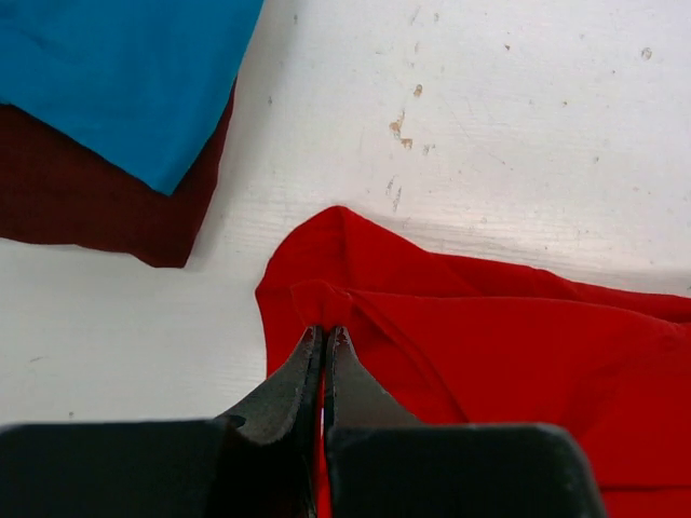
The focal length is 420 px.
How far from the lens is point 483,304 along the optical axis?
0.264 meters

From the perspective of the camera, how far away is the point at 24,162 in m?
0.242

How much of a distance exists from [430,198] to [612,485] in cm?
23.0

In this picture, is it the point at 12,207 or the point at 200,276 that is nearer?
the point at 12,207

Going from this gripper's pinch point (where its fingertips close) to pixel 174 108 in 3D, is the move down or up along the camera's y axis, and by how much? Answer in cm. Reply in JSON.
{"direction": "up", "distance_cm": 11.1}

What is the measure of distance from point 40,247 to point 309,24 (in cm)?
25.6

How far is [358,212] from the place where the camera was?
30.1cm

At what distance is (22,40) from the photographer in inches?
8.66

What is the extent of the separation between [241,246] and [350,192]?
8.7 cm

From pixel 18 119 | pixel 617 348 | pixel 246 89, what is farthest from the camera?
pixel 246 89

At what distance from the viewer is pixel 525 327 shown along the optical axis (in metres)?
0.268

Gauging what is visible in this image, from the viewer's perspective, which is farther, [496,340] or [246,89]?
[246,89]

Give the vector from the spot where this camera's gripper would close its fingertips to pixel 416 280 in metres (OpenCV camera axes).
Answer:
(0.052, -0.012, 0.142)

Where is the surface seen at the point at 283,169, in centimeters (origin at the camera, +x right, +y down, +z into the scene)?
(-5.0, -6.7, 30.2)

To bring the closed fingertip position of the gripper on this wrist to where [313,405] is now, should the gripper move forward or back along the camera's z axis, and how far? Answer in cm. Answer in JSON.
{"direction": "back", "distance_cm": 6.3}

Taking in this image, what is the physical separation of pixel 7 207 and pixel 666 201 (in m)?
0.428

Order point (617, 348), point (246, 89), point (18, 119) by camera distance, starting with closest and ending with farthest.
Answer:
point (18, 119) < point (617, 348) < point (246, 89)

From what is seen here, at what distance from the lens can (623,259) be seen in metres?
0.296

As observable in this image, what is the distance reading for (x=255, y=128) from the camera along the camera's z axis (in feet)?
0.993

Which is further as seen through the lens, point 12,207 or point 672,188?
point 672,188

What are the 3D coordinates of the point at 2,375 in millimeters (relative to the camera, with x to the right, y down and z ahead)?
(-258, 83, 307)

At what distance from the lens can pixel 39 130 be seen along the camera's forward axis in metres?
0.242

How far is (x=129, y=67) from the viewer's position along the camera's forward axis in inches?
9.13

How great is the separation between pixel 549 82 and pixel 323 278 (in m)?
0.213

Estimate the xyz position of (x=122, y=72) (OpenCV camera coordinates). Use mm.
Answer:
(-128, -106, 231)

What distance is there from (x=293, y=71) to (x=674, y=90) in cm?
27.2

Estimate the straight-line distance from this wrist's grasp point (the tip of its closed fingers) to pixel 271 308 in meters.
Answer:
0.157
